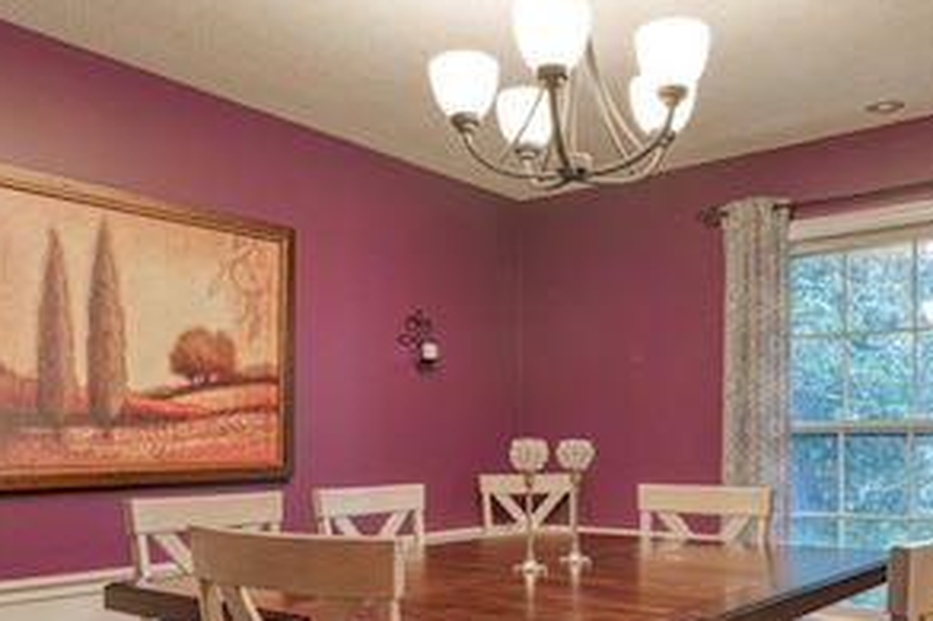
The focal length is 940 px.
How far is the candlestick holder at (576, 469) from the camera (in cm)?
236.1
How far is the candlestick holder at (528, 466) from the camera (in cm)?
233.8
